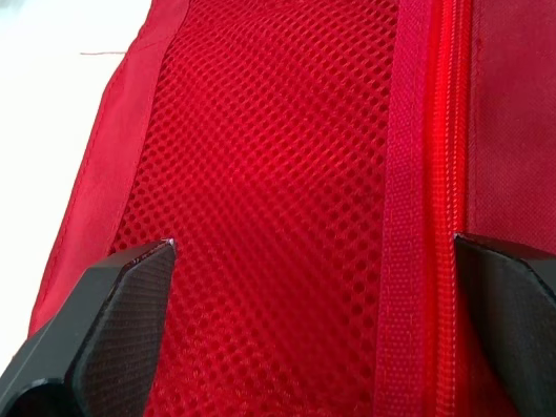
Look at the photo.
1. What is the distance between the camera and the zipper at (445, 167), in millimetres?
The depth is 99 millimetres.
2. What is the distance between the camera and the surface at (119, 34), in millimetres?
The depth is 212 millimetres.
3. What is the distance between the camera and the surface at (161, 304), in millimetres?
The depth is 93 millimetres.
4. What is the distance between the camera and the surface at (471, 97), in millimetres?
The depth is 108 millimetres.
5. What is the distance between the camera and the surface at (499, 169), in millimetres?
The depth is 102 millimetres.
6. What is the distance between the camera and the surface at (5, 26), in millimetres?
The depth is 275 millimetres.
